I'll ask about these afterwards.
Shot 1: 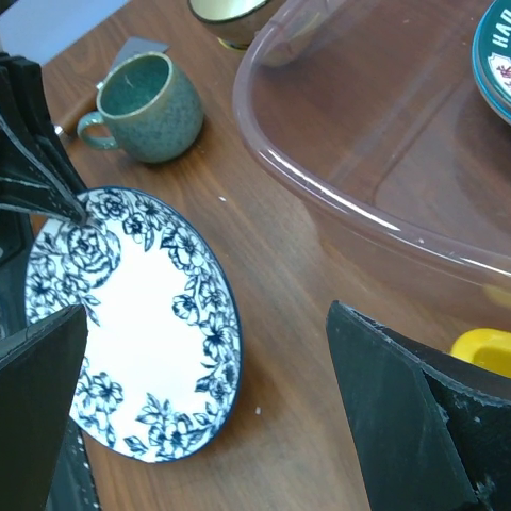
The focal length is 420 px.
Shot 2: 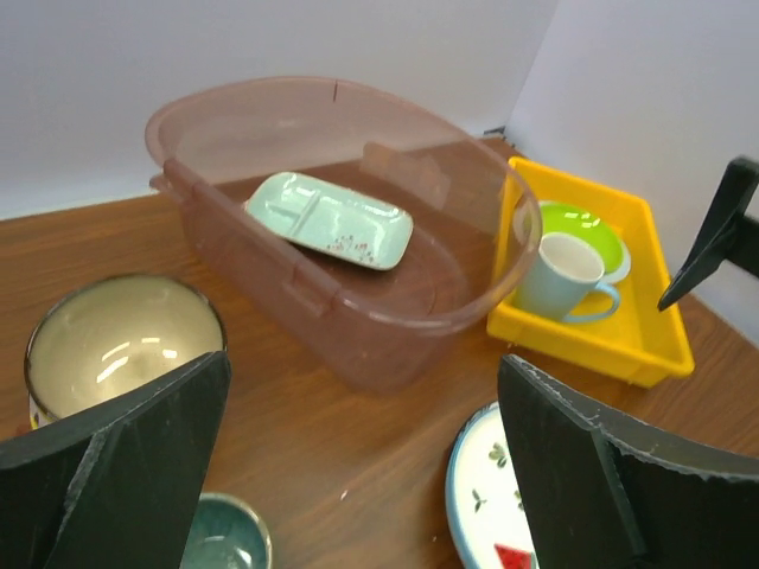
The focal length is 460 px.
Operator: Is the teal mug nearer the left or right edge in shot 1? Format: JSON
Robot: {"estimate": "left"}
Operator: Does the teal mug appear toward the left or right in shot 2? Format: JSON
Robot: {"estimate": "right"}
